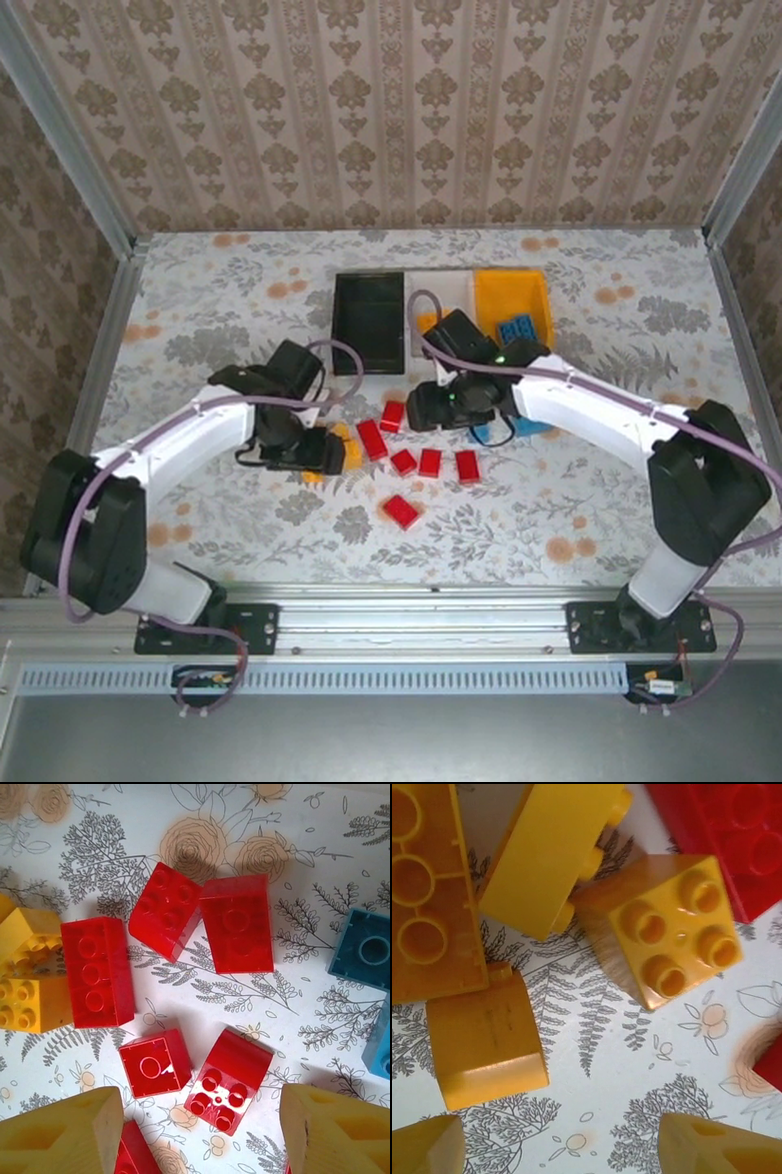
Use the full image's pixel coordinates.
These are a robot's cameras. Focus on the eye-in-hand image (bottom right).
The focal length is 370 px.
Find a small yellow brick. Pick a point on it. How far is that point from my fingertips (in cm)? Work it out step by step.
Where the fingertips would meet: pixel (563, 1129), depth: about 9.4 cm
Small yellow brick: pixel (487, 1042), depth: about 10.8 cm
Forward = object depth - fingertip depth = 10.8 - 9.4 = 1.4 cm
Right of the fingertips: about -2.2 cm
Down from the fingertips: about -2.0 cm
Distance = sqrt(forward^2 + right^2 + down^2) = sqrt(1.4^2 + (-2.2)^2 + (-2.0)^2) = 3.3 cm
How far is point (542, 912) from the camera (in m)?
0.094
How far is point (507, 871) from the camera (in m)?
0.089
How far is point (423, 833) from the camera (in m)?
0.093
